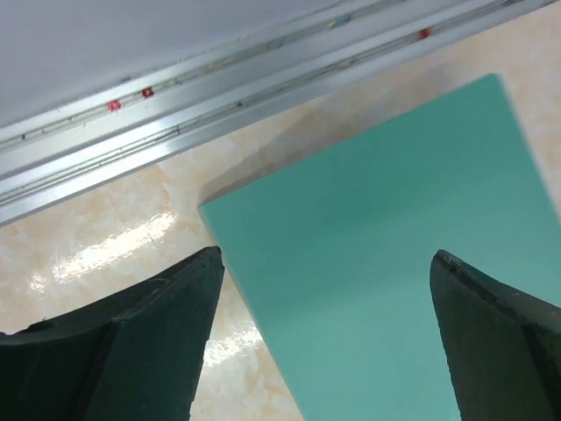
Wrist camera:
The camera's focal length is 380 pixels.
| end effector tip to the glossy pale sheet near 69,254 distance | 24.5 centimeters. |
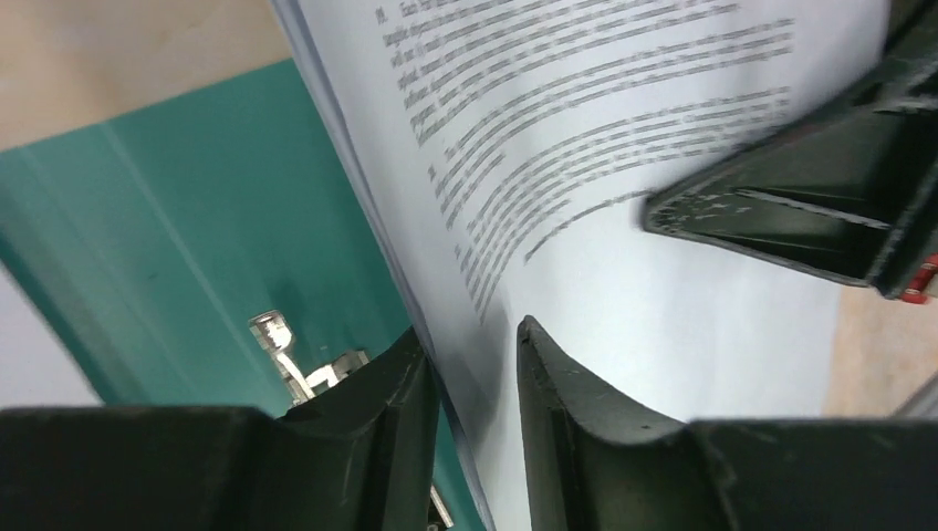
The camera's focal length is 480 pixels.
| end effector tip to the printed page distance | 7.6 centimeters. |
